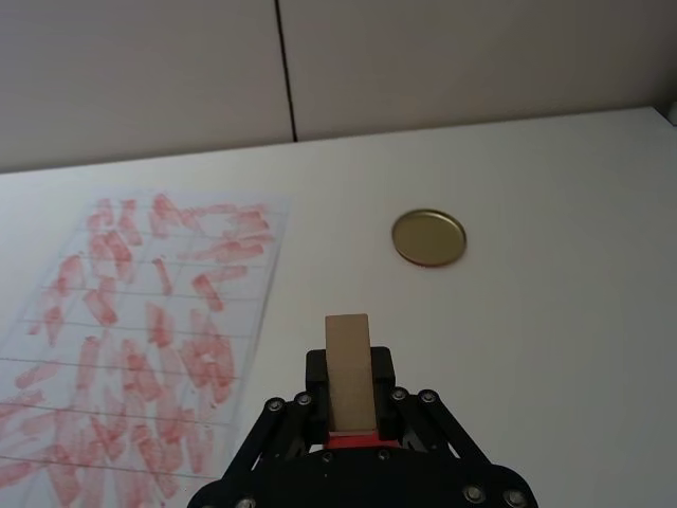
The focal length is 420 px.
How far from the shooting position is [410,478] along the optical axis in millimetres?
105

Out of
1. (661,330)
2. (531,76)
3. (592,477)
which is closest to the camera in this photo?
(592,477)

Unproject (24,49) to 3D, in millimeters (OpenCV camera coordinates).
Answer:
(-284, -187, 377)

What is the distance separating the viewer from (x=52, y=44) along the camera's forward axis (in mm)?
375

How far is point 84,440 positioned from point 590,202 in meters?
0.456

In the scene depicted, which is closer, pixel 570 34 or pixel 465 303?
pixel 465 303

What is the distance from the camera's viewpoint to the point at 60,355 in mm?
308

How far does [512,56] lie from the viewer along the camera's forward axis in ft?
1.355

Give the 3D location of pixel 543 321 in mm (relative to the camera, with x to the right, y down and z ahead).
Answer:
(157, 51, 315)

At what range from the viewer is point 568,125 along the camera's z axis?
46.3 centimetres

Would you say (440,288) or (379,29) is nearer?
(440,288)

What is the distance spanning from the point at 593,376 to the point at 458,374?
0.093 m

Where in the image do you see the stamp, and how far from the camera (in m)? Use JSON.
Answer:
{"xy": [348, 368], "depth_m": 0.154}

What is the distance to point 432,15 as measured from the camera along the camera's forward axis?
1.240ft

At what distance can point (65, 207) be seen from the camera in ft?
1.336

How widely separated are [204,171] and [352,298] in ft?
0.724

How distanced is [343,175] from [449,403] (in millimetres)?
243

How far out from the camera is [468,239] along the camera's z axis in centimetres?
36.5
